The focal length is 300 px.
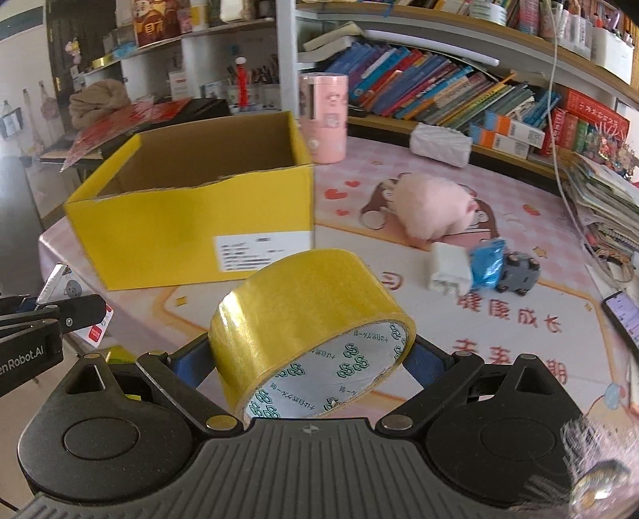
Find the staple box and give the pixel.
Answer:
(54, 282)

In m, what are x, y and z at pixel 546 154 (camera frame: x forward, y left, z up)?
(0.499, -0.557, 0.262)

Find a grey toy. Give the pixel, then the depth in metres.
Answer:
(519, 276), 0.258 metres

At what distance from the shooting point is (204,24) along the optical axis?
63.4 centimetres

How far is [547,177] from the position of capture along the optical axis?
0.486m

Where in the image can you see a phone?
[623, 315]

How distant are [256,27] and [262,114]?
2.067 ft

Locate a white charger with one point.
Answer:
(447, 268)

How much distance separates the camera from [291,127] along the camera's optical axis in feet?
1.165

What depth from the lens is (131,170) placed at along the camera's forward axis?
0.339 meters

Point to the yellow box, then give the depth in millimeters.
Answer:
(192, 228), 244 millimeters

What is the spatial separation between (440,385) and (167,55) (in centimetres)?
145.3

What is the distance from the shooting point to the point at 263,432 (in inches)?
2.10

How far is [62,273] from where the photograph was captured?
132mm

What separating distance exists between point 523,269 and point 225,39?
1119 mm

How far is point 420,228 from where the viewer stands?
0.313 meters

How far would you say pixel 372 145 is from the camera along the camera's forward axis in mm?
589

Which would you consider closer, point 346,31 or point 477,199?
point 477,199

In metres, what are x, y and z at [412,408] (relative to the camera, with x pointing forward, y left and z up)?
(0.061, -0.024, -0.033)

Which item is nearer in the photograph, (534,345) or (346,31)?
(534,345)

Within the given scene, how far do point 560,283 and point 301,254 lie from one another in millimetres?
364

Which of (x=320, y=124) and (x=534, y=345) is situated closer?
(x=534, y=345)

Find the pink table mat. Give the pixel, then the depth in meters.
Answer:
(479,327), 0.243 meters
